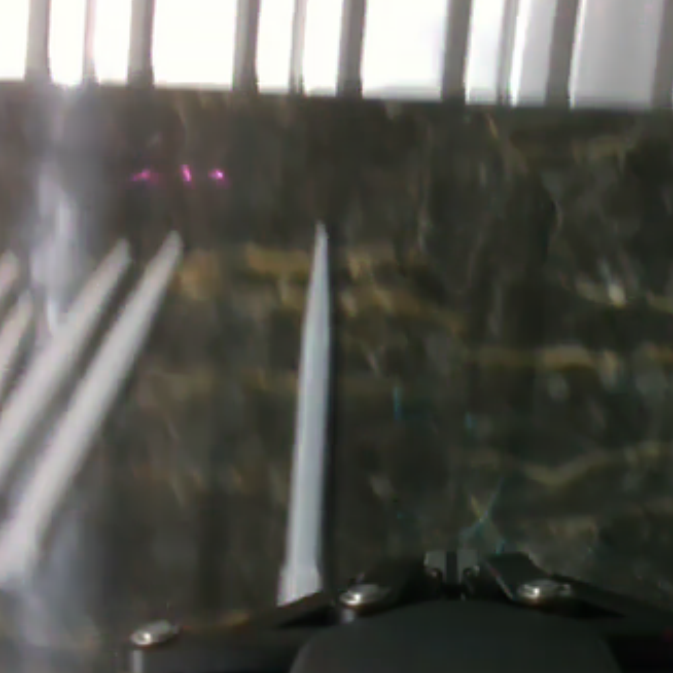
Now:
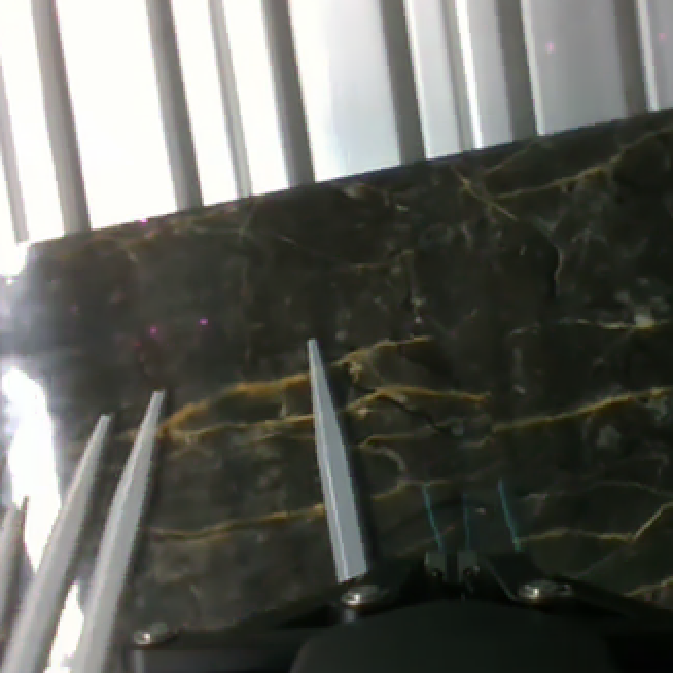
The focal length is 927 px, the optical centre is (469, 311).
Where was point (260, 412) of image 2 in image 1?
[260, 280]
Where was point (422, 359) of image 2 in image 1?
[415, 275]
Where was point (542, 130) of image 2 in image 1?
[573, 96]
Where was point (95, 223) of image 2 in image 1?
[157, 79]
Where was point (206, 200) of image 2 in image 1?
[260, 80]
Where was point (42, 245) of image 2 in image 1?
[104, 88]
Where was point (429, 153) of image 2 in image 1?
[467, 88]
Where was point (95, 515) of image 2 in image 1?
[98, 335]
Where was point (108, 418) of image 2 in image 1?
[127, 245]
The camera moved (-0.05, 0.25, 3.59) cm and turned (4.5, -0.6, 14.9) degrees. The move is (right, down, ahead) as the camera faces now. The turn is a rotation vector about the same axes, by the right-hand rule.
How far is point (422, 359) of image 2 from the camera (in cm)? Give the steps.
Same point in image 1: (415, 275)
Lens distortion: small
Without the rotation = (415, 275) rotated by (-4.5, 0.6, -14.9) degrees = (427, 361)
Shift in x = 427 - 422 = 5 px, too small to triangulate
Depth ≈ 32.7 cm
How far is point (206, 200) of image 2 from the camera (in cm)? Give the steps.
Same point in image 1: (260, 80)
Lens distortion: small
Without the rotation = (260, 80) rotated by (-4.5, 0.6, -14.9) degrees = (231, 215)
Shift in x = 231 - 206 = 25 px
Pixels from centre = 231 - 469 = -238 px
Depth = (focal length · move right - pixels from centre · move ahead) / shift = (927 · (-0.05) - (-238) · 3.59) / 25 = (-46.35 - (-854.42)) / 25 = 808.07 / 25 = 32.3 cm
